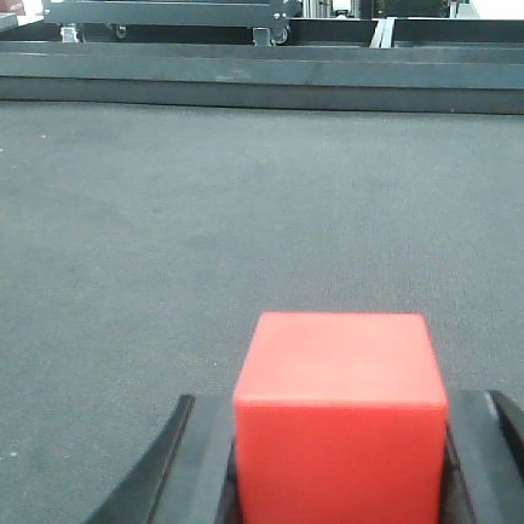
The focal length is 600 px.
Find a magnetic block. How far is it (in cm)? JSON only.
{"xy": [341, 437], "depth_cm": 10.0}
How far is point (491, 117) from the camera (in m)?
0.936
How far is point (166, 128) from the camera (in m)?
0.907
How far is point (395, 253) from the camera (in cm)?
59.1
